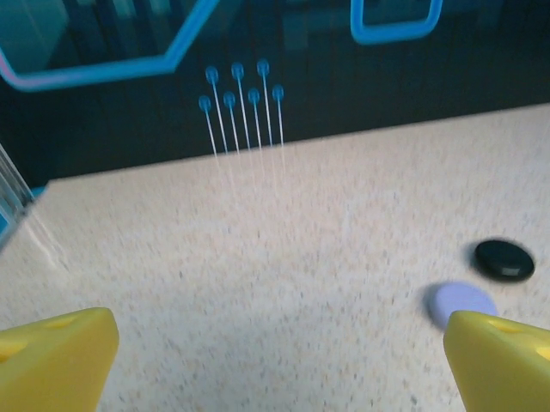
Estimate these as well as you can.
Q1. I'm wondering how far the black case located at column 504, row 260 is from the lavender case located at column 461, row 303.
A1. Measured in 3D, the distance from the lavender case located at column 461, row 303 to the black case located at column 504, row 260 is 7.0 cm.

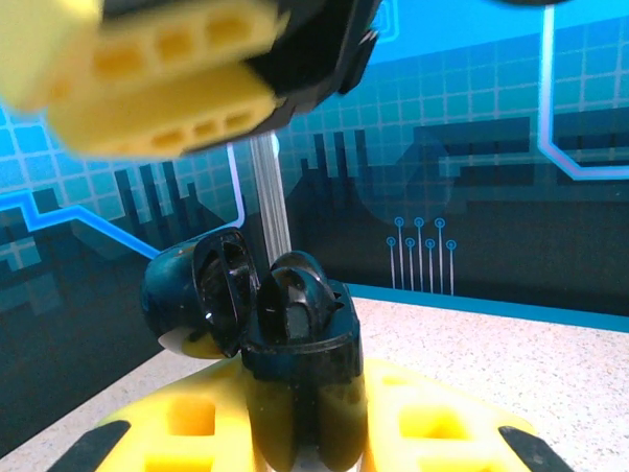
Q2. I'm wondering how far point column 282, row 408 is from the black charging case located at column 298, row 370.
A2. Measured in 3D, the distance from the black charging case located at column 298, row 370 to point column 282, row 408 is 0.7 cm.

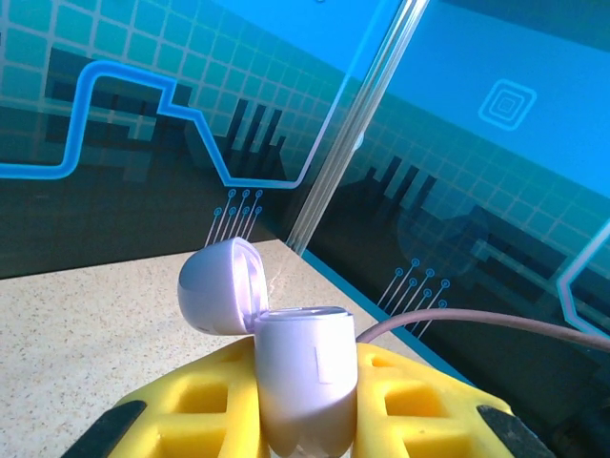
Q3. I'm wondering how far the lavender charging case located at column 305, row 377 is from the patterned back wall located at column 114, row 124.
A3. Measured in 3D, the distance from the patterned back wall located at column 114, row 124 to the lavender charging case located at column 305, row 377 is 49.2 cm.

